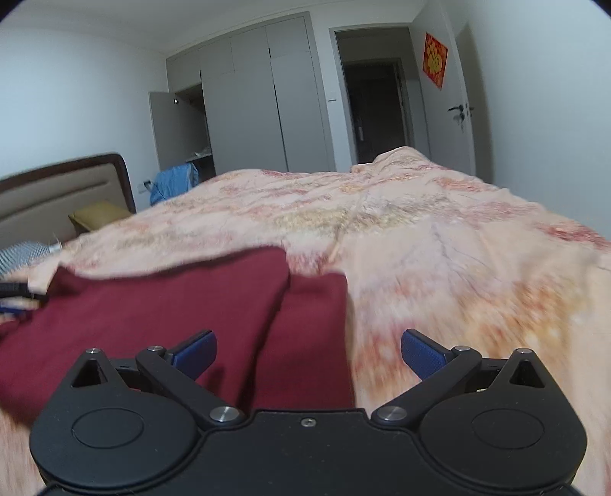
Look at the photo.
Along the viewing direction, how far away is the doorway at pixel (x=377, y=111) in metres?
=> 3.79
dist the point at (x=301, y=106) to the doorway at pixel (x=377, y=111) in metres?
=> 1.80
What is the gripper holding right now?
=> nothing
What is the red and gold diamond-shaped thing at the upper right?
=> a paper decoration on the door
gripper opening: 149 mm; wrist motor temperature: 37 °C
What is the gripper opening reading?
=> 149 mm
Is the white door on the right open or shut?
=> open
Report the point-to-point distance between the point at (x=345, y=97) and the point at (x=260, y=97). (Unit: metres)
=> 0.87
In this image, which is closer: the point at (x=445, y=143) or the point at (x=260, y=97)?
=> point at (x=445, y=143)
